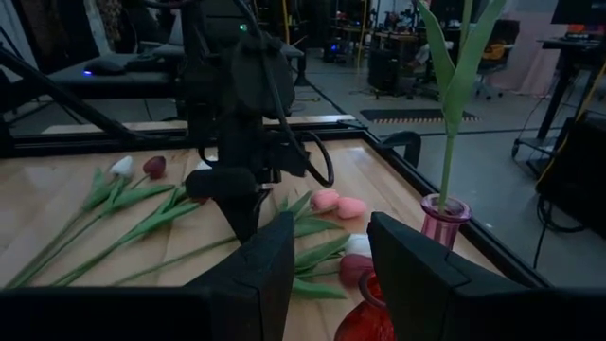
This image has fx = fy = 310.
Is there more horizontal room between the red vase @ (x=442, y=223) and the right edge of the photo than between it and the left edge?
no

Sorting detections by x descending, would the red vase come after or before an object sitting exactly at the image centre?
before

